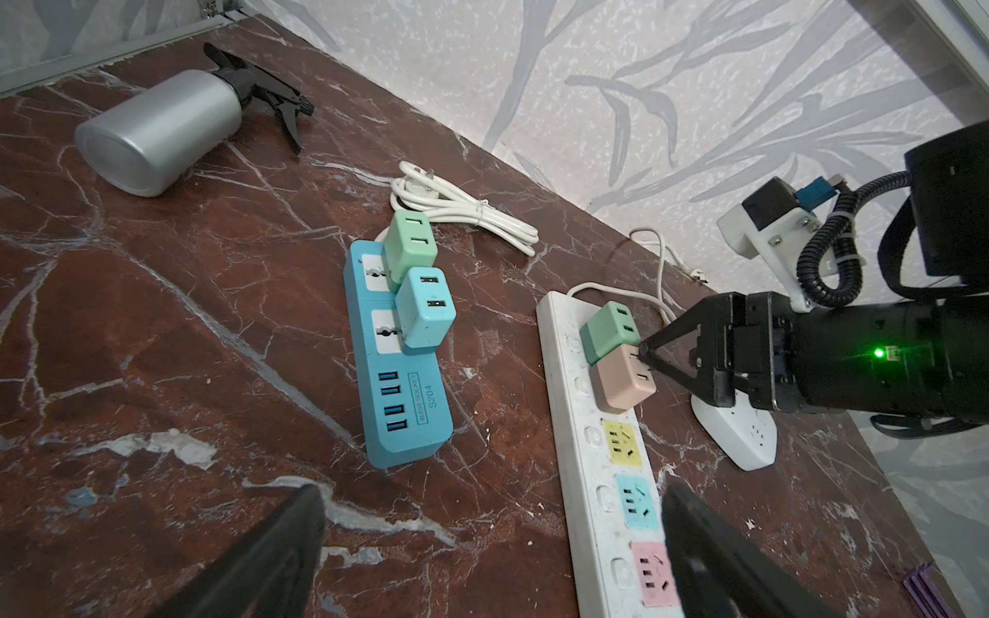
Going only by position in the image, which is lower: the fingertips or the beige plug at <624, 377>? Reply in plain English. The fingertips are lower in the image.
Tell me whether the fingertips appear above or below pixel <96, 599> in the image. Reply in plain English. In the image, the fingertips are above pixel <96, 599>.
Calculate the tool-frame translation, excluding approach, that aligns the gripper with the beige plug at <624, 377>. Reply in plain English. Shift 109 mm right and 87 mm down.
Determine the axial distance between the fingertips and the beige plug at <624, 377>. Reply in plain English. Approximately 166 mm.
